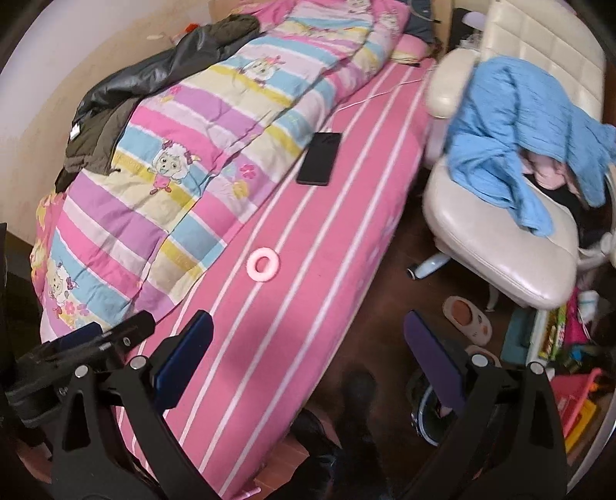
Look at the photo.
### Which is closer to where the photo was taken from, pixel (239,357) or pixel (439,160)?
Pixel (239,357).

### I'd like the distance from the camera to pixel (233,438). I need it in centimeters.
~33.3 cm.

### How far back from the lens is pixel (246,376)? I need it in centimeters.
~37.6 cm.

